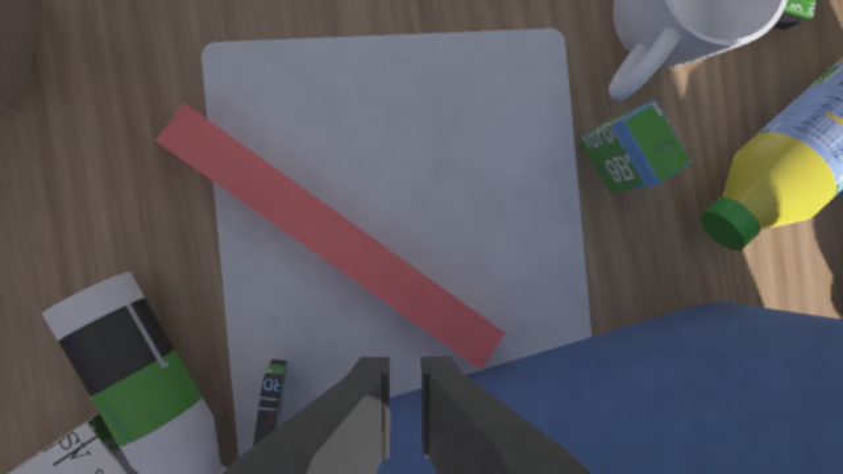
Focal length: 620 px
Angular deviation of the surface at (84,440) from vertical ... 90°
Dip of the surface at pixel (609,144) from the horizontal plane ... 90°
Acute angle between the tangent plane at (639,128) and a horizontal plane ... 0°
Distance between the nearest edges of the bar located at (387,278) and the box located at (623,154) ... 4.3 inches
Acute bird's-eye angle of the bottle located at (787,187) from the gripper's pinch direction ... 40°
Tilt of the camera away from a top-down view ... 9°
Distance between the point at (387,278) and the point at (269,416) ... 3.7 inches
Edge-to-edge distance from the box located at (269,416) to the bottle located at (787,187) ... 10.0 inches
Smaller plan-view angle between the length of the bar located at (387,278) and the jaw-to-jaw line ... 36°
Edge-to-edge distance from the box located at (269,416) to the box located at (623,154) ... 8.5 inches
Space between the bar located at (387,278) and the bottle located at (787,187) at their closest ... 5.4 inches
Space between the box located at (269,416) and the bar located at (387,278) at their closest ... 2.3 inches
